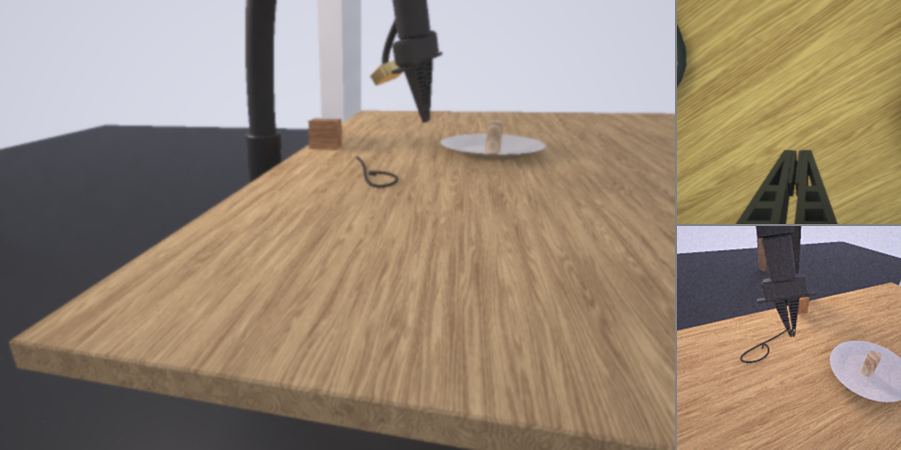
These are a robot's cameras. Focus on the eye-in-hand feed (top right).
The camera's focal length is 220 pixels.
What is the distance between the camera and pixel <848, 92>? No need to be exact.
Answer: 190 millimeters
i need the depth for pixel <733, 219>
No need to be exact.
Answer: 278 millimeters
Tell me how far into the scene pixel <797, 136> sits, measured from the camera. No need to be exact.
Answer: 213 millimeters
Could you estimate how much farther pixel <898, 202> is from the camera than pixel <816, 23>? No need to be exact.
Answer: 136 millimeters
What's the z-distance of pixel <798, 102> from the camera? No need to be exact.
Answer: 192 millimeters
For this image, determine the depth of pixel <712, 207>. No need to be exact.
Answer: 262 millimeters
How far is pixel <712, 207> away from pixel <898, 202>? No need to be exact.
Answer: 250 millimeters
